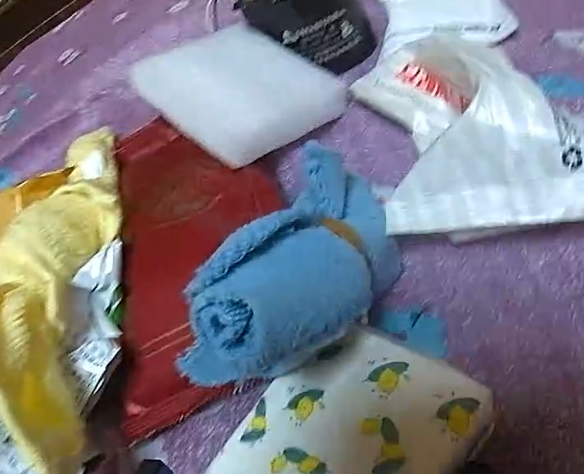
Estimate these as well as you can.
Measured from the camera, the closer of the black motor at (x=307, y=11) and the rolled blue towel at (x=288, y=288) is the rolled blue towel.
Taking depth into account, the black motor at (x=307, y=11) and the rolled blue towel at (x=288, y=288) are 16.6 cm apart.
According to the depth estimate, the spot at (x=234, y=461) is 11.2 cm from the camera.
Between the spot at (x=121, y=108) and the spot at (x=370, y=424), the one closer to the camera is the spot at (x=370, y=424).
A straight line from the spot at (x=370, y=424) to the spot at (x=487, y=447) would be 3.3 cm long.
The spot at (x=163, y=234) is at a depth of 18.4 cm.
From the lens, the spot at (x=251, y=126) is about 20.1 cm away.
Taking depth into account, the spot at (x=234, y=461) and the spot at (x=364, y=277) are 5.6 cm apart.
